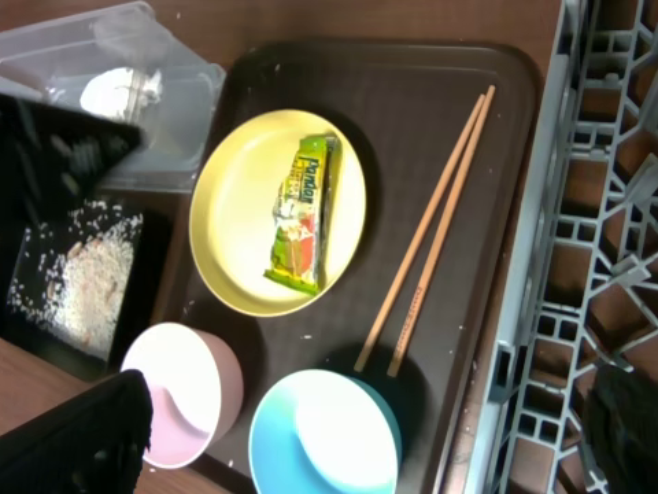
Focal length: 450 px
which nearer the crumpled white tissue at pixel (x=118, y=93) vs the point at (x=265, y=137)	The point at (x=265, y=137)
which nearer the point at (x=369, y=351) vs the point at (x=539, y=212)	The point at (x=539, y=212)
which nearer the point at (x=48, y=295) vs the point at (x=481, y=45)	The point at (x=481, y=45)
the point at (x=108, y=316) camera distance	49.7 centimeters
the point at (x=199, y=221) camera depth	44.4 centimeters
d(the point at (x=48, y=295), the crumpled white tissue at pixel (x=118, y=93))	25.5 centimeters
